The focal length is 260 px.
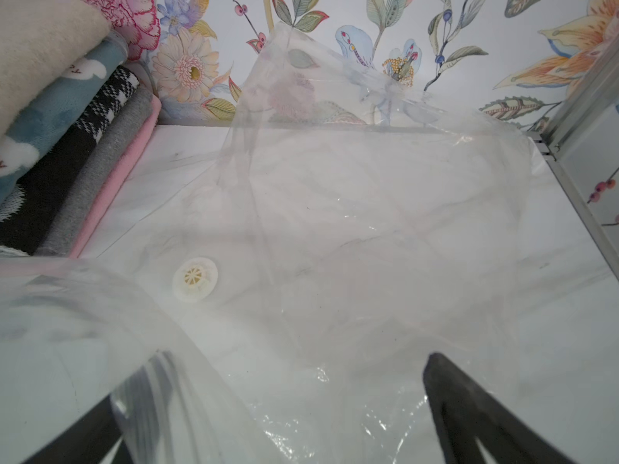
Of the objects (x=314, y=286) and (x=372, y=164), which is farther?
(x=372, y=164)

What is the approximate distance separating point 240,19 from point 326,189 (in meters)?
0.283

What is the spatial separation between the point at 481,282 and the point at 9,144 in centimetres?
52.0

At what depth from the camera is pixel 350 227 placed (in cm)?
34.8

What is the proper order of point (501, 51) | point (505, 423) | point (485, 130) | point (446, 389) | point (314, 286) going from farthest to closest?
point (485, 130)
point (501, 51)
point (314, 286)
point (446, 389)
point (505, 423)

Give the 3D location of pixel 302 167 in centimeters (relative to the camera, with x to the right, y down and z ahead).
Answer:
(-1.2, -9.7, 41.1)

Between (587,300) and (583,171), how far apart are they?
0.251m

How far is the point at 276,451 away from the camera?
8.93 inches

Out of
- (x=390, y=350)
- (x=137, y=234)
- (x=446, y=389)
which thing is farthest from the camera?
(x=137, y=234)

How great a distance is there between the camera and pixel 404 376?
25.8cm

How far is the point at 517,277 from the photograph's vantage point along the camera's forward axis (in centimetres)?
31.0

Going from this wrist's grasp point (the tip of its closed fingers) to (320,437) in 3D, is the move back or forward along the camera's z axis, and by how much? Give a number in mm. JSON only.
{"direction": "forward", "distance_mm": 136}

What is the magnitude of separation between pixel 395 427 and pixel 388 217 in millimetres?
218

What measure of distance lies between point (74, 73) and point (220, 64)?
0.213m

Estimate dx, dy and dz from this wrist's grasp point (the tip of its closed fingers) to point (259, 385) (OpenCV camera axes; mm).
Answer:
(-45, 90, 156)

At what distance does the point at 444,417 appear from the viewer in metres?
0.090

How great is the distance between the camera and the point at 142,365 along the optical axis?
0.833ft

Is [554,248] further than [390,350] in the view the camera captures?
Yes

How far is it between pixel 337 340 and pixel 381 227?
0.147 metres

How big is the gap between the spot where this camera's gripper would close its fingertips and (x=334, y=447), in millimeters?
183

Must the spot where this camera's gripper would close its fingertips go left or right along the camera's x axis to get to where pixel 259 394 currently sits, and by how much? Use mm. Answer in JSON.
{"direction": "left", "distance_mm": 44}

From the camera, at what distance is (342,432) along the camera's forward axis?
0.234 m

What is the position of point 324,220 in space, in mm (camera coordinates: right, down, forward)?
(18, -15, 354)

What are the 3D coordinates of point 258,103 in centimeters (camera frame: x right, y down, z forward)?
(-9.9, -23.1, 48.7)

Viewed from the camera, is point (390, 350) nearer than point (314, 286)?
Yes

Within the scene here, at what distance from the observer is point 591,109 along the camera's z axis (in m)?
0.414

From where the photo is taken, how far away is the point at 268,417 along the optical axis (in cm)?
23.9
